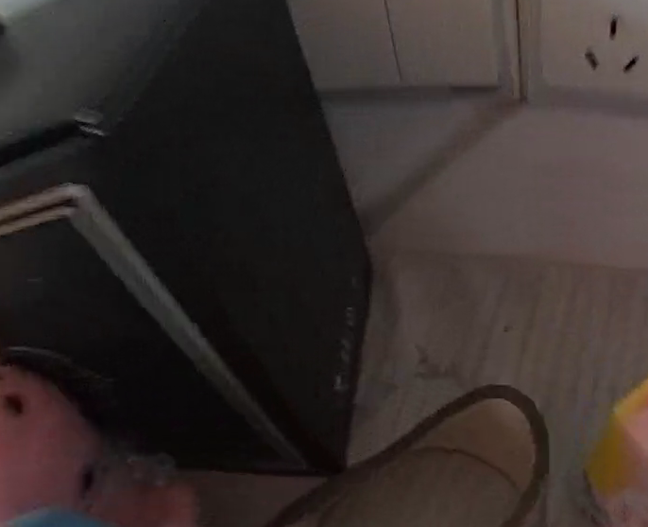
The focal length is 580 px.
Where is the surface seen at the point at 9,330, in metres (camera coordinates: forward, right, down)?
(0.151, -0.091, 0.014)

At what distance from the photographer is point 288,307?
18.5 centimetres

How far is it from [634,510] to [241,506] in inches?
6.08

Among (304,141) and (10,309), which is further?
(304,141)

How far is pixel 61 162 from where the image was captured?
0.103m

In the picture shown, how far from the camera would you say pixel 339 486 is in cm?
17.5

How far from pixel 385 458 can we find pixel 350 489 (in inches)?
0.61

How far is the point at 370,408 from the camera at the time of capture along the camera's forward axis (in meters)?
0.238

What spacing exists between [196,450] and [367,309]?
0.101 meters

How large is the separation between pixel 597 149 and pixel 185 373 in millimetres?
167

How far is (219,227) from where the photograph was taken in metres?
0.145

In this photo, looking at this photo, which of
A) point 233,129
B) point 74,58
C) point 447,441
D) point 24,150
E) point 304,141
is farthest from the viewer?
point 304,141

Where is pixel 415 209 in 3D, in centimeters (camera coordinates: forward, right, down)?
(26.2, 4.0, -2.5)

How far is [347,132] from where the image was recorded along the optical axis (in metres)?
0.236

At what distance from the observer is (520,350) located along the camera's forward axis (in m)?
0.236

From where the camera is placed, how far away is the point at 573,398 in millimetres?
215

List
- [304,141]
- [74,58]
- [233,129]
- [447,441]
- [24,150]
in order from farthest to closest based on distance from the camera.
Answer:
[304,141]
[447,441]
[233,129]
[74,58]
[24,150]

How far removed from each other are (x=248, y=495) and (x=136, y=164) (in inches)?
6.30

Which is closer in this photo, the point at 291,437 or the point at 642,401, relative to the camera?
the point at 642,401

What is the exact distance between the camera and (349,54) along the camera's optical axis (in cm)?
20.3

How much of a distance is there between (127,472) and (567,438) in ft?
0.550

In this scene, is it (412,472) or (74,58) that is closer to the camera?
(74,58)

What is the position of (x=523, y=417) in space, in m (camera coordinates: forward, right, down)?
(0.174, 0.064, 0.048)
